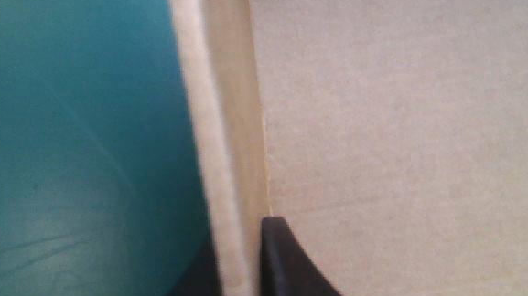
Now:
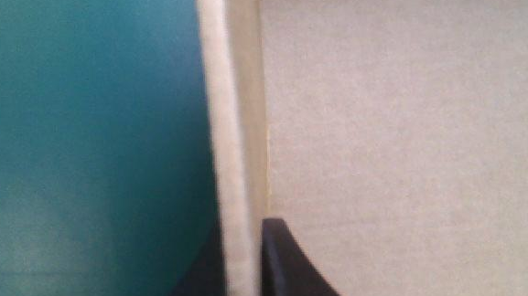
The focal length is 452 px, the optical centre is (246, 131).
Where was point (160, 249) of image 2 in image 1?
[189, 181]
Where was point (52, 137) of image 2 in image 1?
[100, 93]
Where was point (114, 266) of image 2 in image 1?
[153, 195]
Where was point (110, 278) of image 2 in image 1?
[149, 205]
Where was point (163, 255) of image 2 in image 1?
[191, 185]
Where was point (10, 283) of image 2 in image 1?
[70, 211]
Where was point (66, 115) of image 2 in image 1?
[110, 75]
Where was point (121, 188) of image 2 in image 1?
[155, 132]
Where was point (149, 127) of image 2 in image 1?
[176, 82]
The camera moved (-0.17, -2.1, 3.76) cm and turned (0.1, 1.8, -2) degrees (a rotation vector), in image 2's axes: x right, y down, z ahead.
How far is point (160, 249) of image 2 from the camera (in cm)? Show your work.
Match in image 1: (189, 181)
Lens distortion: small
Without the rotation = (189, 181) rotated by (-0.1, -1.8, 2) degrees = (173, 180)
Shift in y = 180 - 249 = -69 px
Pixels from centre = 180 - 131 = 49 px
Depth = (focal length * move down - pixels from centre * move ahead) / shift = (452 * (-2.1) - 49 * 3.76) / (-69) = (-949.2 - 184.24) / (-69) = -1133.44 / (-69) = 16.4 cm
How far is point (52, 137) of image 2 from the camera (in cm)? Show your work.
Match in image 1: (100, 93)
Lens distortion: small
Without the rotation = (100, 93) rotated by (-0.1, -1.8, 2) degrees = (86, 88)
Shift in y = 88 - 137 = -49 px
Pixels from centre = 88 - 131 = -43 px
Depth = (focal length * move down - pixels from centre * move ahead) / shift = (452 * (-2.1) - (-43) * 3.76) / (-49) = (-949.2 - (-161.68)) / (-49) = -787.52 / (-49) = 16.1 cm
